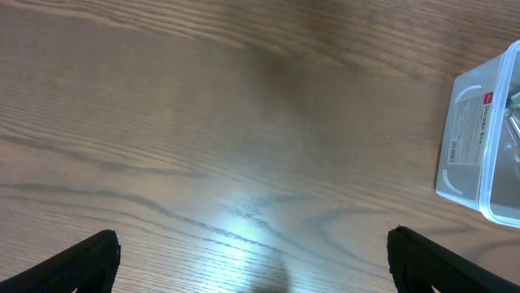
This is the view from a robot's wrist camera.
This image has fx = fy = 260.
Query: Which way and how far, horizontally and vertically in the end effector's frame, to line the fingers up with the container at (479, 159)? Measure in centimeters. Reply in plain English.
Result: Aligning the claw with the container at (479, 159) in the gripper frame takes 22.0 cm to the right and 5.5 cm down.
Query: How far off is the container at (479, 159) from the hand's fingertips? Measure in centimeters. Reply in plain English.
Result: The container at (479, 159) sits 27.8 cm from the gripper's fingertips.
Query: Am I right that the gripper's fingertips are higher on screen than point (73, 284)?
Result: Yes.
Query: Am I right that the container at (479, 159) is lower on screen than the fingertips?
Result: No.
